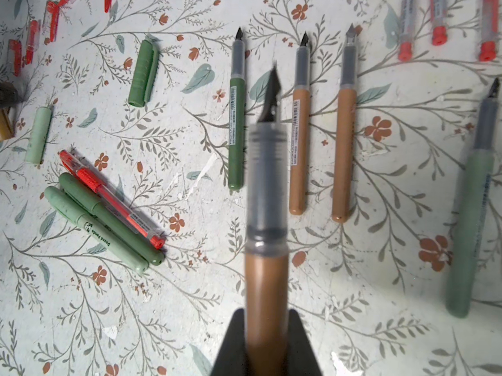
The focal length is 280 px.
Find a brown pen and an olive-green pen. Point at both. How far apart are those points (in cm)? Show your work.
Brown pen: pixel (299, 137), depth ≈ 18.6 cm
Olive-green pen: pixel (237, 74), depth ≈ 21.1 cm
Gap across the image ≈ 6.6 cm
Depth gap = 21.1 - 18.6 = 2.5 cm
Distance = sqrt(gap across the image^2 + depth gap^2) = sqrt(6.6^2 + 2.5^2) = 7.1 cm
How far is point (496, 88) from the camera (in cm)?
15.2
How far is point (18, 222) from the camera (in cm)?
29.0
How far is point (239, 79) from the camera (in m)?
0.210
